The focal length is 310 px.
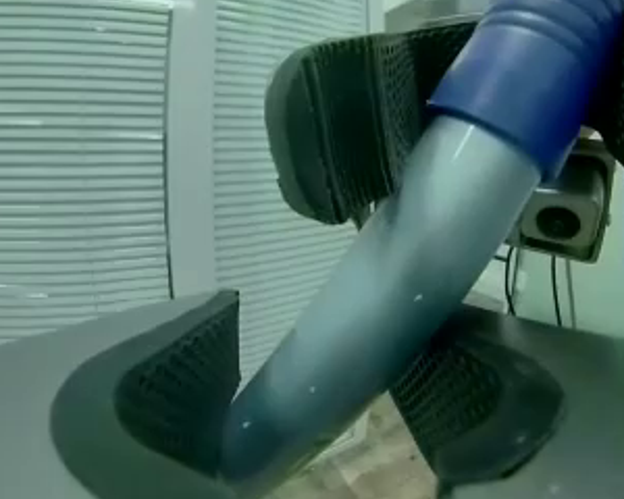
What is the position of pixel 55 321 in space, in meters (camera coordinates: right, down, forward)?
(-0.507, 0.182, 0.558)

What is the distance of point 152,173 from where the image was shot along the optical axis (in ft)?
1.821

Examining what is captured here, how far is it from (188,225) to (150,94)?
271 mm

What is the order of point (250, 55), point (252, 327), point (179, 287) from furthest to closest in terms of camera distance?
point (252, 327)
point (179, 287)
point (250, 55)

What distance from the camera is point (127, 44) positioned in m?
0.442

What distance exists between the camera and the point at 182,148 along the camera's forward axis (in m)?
0.558

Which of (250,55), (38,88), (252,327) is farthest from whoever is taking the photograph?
(252,327)

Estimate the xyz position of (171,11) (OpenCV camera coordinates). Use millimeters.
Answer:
(-280, -439, 449)

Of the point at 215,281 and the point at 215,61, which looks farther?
the point at 215,281

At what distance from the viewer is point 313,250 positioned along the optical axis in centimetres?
78.6

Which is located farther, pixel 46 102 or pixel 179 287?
pixel 179 287

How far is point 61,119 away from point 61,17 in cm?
19.5

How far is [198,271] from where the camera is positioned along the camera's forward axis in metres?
0.661

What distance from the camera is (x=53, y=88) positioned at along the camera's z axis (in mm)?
413

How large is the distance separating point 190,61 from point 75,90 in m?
0.226

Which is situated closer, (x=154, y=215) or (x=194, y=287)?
(x=154, y=215)

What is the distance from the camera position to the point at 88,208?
0.522 metres

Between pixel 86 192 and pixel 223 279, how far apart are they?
334 millimetres

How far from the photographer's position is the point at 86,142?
0.478 m

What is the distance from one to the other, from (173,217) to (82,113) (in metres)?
0.266

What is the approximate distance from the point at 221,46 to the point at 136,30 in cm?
17.4

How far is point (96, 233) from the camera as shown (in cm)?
54.5

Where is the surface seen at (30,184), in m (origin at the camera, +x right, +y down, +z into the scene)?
(-0.517, -0.079, 0.457)
